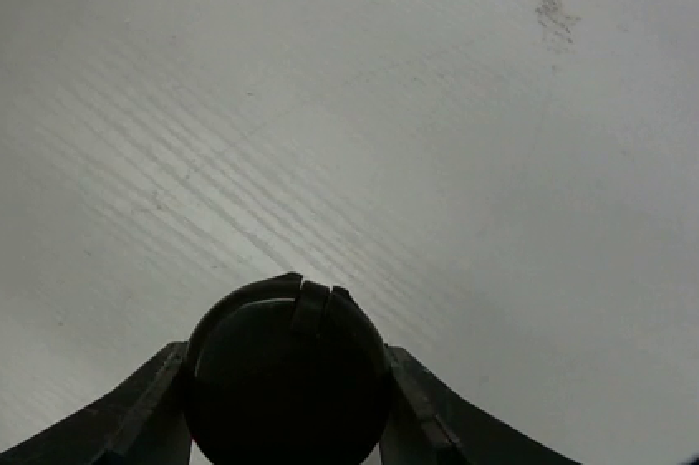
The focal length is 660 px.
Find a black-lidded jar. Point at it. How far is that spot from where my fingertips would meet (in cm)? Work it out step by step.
Where the fingertips would meet: pixel (284, 358), depth ≈ 14.9 cm
Black-lidded jar: pixel (289, 419), depth ≈ 12.3 cm
Ahead = object depth − fingertip depth = 12.3 − 14.9 = -2.6 cm
Right of the fingertips ≈ 0.1 cm
Down from the fingertips ≈ 0.8 cm
Total distance = √(ahead² + right² + down²) = √((-2.6)² + 0.1² + 0.8²) = 2.7 cm
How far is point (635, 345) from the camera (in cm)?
22.6
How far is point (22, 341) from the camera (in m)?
0.226
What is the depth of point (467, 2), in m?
0.237
